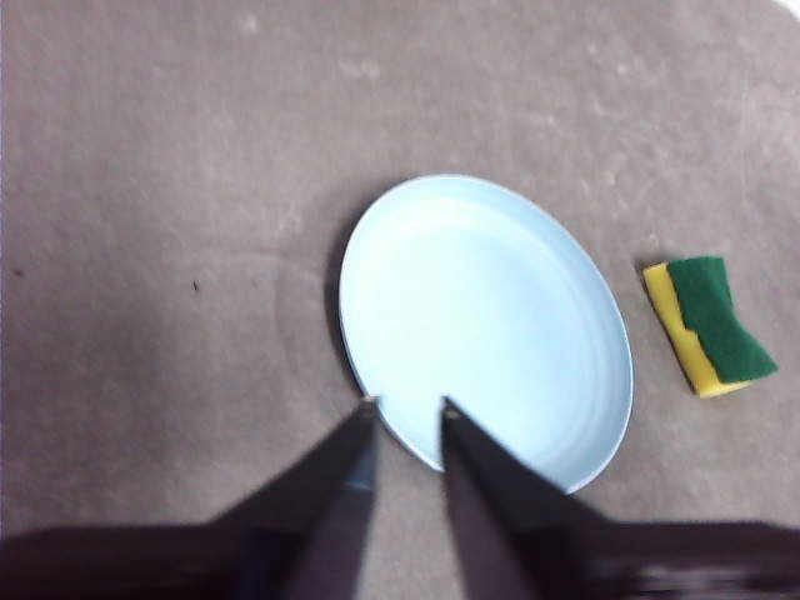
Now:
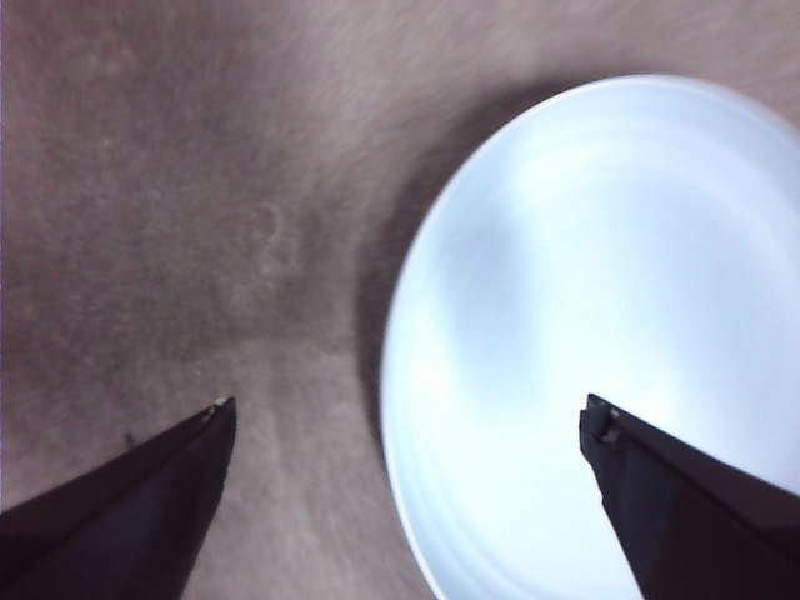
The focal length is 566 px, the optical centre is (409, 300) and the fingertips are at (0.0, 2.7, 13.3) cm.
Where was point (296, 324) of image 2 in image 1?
[294, 254]
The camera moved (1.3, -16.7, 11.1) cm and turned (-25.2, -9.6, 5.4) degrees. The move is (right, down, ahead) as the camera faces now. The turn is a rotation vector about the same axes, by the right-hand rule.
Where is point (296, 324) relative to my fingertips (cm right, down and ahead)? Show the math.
Same point in image 1: (294, 254)
Lens distortion: small
Corrected for the turn = (294, 254) rotated by (25.2, 9.6, -5.4) degrees = (365, -12)
Disparity in y = -12 - 324 = -336 px
Pixels from centre = -12 - 300 = -312 px
Depth = (focal length · move down - pixels from centre · move ahead) / disparity = (566 · (-16.7) - (-312) · 11.1) / (-336) = (-9452.2 - (-3463.2)) / (-336) = -5989 / (-336) = 17.8 cm
Right of the camera = (x - centre x) · depth / focal length = (296 - 409) · 17.8 / 566 = -3.6 cm
Down from the camera = (y - centre y) · depth / focal length = (324 - 300) · 17.8 / 566 = 0.8 cm
Offset = (right, down, depth) - fingertips = (-3.6, 0.8, 17.8) - (0.0, 2.7, 13.3) = (-3.6, -1.9, 4.5) cm
Would closing now pinch that exact spot? no
